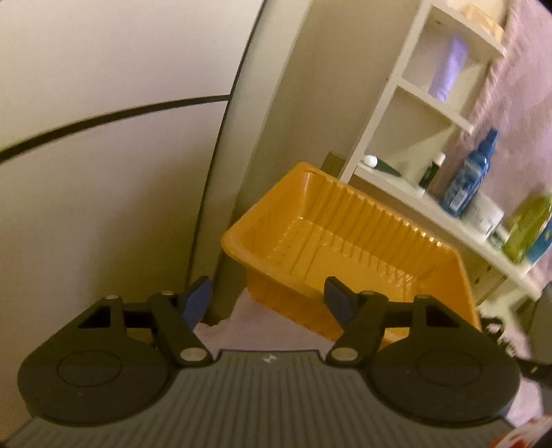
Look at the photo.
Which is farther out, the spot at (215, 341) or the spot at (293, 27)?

The spot at (293, 27)

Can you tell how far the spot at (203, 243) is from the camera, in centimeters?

~59.2 centimeters

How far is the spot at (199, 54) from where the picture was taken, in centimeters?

~25.6 centimeters

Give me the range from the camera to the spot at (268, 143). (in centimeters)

~45.7 centimeters

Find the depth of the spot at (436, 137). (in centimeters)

~34.1 centimeters

